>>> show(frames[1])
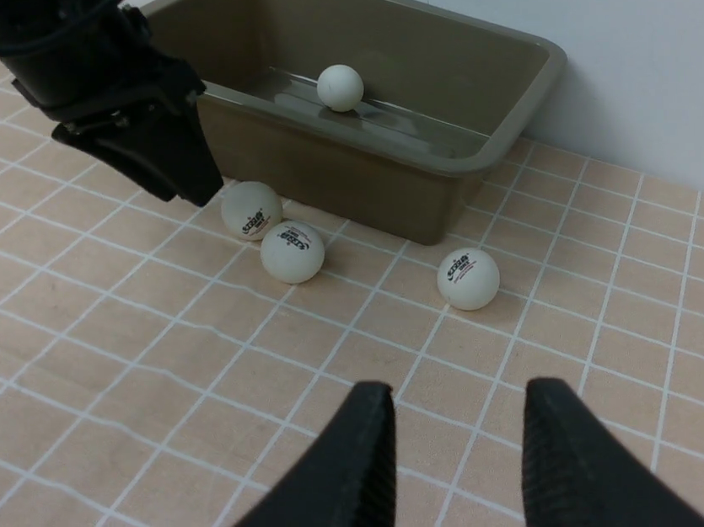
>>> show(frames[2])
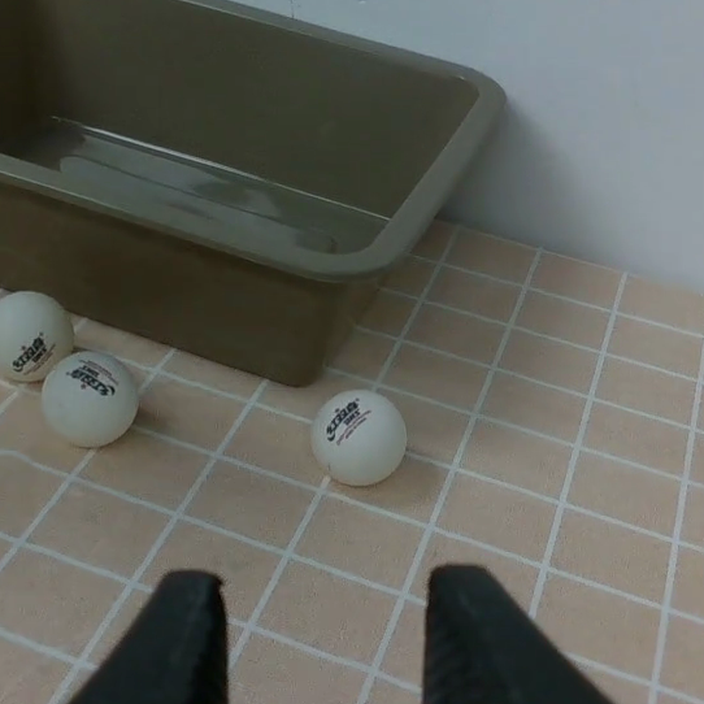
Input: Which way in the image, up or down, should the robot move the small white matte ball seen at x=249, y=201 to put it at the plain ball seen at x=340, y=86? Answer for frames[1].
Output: Up
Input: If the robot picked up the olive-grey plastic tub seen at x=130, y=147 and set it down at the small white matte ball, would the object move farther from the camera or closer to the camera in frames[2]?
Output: Closer
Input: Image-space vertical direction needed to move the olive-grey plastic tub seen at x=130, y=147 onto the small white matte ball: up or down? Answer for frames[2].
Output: Down
